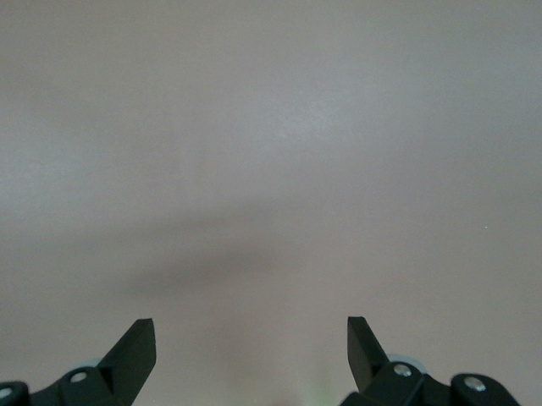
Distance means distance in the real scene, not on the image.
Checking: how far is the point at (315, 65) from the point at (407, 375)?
Around 57.7 cm, point to point.

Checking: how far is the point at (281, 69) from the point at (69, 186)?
Around 45.5 cm, point to point.

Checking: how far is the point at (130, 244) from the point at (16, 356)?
Around 34.5 cm, point to point.

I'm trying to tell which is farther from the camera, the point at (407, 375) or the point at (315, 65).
The point at (315, 65) is the more distant one.

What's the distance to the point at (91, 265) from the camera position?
The point at (91, 265) sits about 64.2 cm away.

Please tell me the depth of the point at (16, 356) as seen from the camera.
About 67.0 cm.

